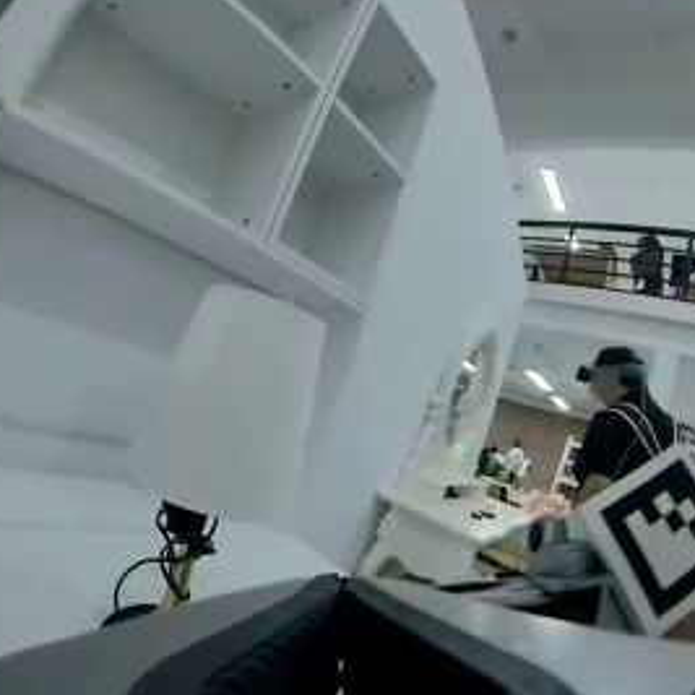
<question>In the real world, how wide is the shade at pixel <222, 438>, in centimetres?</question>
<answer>~11.6 cm</answer>
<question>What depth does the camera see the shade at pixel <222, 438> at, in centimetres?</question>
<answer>~28.5 cm</answer>
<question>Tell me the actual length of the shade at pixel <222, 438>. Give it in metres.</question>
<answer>~0.173 m</answer>
